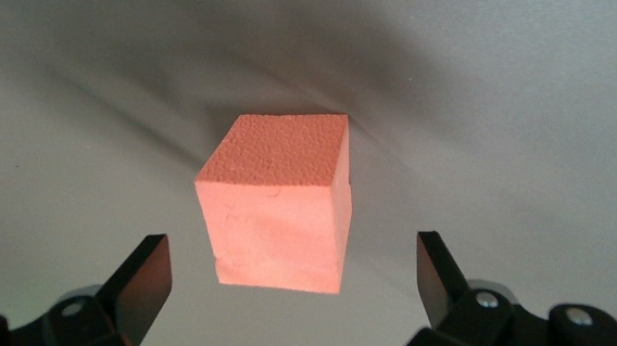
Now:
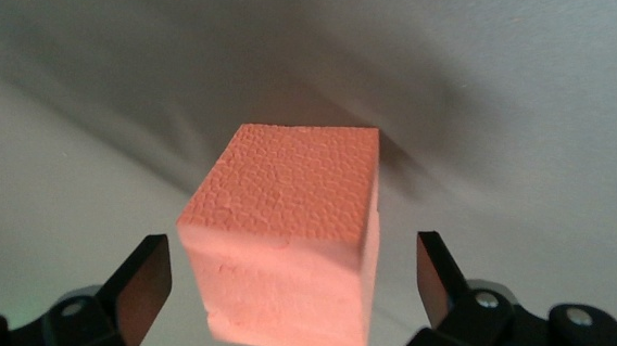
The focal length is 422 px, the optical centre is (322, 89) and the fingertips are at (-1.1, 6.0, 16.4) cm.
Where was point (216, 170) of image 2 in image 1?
[222, 146]
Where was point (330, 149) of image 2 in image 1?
[310, 129]
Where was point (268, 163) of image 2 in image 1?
[262, 140]
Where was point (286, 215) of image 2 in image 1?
[277, 173]
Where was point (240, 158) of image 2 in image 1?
[240, 138]
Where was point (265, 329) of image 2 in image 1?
[261, 269]
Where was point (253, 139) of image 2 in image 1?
[250, 125]
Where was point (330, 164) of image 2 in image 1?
[310, 139]
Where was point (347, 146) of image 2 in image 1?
[323, 128]
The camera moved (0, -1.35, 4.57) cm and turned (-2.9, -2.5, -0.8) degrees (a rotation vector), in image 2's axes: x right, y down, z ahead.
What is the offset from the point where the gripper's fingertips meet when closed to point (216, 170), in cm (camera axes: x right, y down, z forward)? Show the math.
Same point in image 1: (222, 146)
Lens distortion: small
With the camera's turn undone = (222, 146) rotated by (2.9, 2.5, 0.8) degrees = (241, 123)
Disparity in y = 123 - 170 = -47 px
Pixels from centre = 123 - 89 = 34 px
Depth = (focal length * move down - pixels from centre * move ahead) / disparity = (422 * (-1.35) - 34 * 4.57) / (-47) = (-569.7 - 155.38) / (-47) = -725.08 / (-47) = 15.4 cm
Right of the camera = (x - centre x) * depth / focal length = (216 - 322) * 15.4 / 422 = -3.9 cm
Down from the camera = (y - centre y) * depth / focal length = (170 - 89) * 15.4 / 422 = 3.0 cm
Offset = (right, down, depth) - fingertips = (-3.9, 3.0, 15.4) - (-1.1, 6.0, 16.4) = (-2.8, -3.0, -1.0) cm
Would the fingertips close on that exact spot? no
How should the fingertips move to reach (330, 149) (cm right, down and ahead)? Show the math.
Same point in image 1: (310, 129)
Lens distortion: small
With the camera's turn undone = (310, 129) rotated by (2.9, 2.5, 0.8) degrees = (328, 107)
Disparity in y = 107 - 149 = -42 px
Pixels from centre = 107 - 89 = 18 px
Depth = (focal length * move down - pixels from centre * move ahead) / disparity = (422 * (-1.35) - 18 * 4.57) / (-42) = (-569.7 - 82.26) / (-42) = -651.96 / (-42) = 15.5 cm
Right of the camera = (x - centre x) * depth / focal length = (330 - 322) * 15.5 / 422 = 0.3 cm
Down from the camera = (y - centre y) * depth / focal length = (149 - 89) * 15.5 / 422 = 2.2 cm
Offset = (right, down, depth) - fingertips = (0.3, 2.2, 15.5) - (-1.1, 6.0, 16.4) = (1.4, -3.8, -0.9) cm
Would the fingertips close on that exact spot? no
